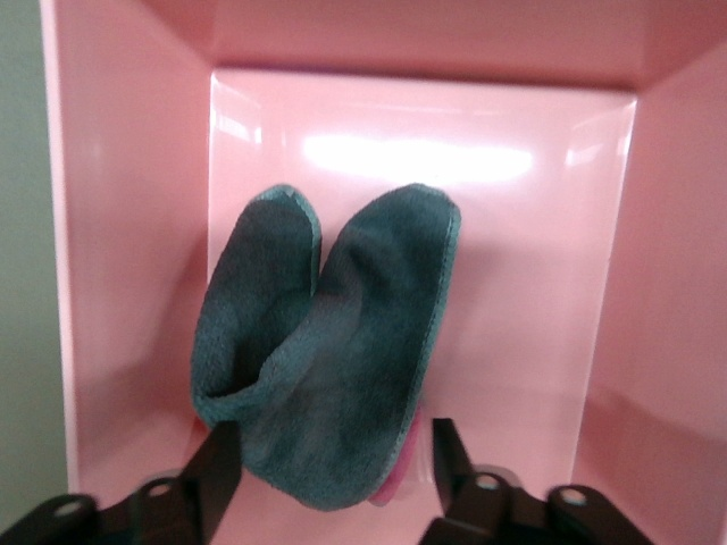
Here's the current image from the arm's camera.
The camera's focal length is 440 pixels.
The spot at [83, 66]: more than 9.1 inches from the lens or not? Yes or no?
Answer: No.
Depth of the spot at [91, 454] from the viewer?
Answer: It's roughly 173 millimeters from the lens.
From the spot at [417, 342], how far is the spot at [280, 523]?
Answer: My estimate is 169 millimeters.
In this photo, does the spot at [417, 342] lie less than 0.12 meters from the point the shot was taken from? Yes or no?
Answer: No.
